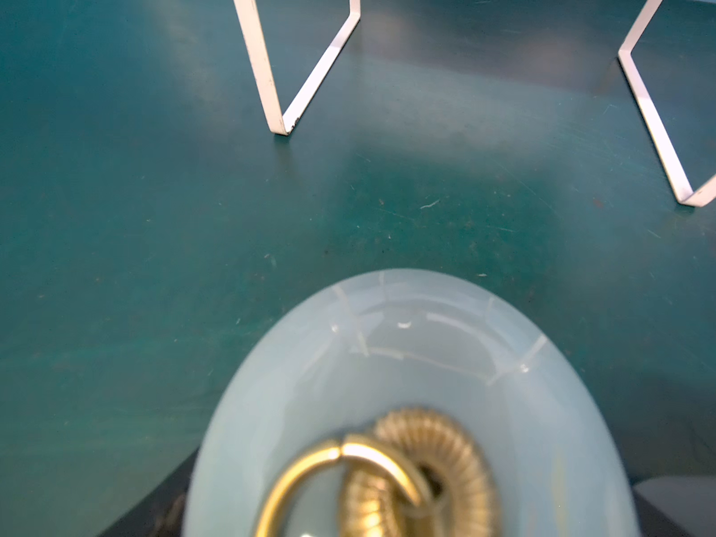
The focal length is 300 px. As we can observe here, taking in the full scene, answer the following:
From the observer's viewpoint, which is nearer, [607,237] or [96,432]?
[96,432]

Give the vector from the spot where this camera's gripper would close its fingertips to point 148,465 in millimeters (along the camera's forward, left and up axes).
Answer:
(34, 91, -25)

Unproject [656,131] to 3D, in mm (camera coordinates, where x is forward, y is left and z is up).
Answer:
(230, -255, 109)

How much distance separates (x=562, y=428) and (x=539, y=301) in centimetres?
10.4

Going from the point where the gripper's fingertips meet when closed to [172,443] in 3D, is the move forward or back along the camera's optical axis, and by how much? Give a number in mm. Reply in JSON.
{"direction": "forward", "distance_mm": 37}

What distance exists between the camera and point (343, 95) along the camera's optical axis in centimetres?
26.3

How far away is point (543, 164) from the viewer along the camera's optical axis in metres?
0.22

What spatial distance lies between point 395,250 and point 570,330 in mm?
103

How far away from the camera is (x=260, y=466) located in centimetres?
7.0

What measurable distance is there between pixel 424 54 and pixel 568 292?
26.8 centimetres

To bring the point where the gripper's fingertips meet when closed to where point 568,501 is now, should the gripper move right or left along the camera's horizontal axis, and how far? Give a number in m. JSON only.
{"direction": "right", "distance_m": 0.036}

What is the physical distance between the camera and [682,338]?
0.15 metres

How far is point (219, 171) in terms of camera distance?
216 millimetres

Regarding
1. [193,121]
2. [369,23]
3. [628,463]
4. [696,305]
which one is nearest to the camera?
[628,463]

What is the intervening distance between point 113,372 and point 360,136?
0.20 meters

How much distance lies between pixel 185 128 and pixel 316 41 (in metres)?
0.17

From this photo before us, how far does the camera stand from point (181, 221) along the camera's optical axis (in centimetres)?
19.4

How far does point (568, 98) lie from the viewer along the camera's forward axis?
0.26 metres

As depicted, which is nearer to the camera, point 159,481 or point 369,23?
point 159,481

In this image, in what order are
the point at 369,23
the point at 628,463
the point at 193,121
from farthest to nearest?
the point at 369,23 > the point at 193,121 > the point at 628,463

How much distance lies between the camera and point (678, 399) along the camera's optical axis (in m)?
0.13

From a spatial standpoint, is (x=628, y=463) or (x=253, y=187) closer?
(x=628, y=463)

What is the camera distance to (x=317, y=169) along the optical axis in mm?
216

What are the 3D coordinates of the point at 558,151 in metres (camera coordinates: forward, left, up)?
(0.225, -0.161, 0.088)

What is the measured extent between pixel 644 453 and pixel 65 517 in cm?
23.1

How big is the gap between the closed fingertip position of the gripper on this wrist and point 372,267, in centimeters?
9.2

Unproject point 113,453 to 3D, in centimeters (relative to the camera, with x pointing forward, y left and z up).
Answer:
(13.3, 9.7, -6.9)
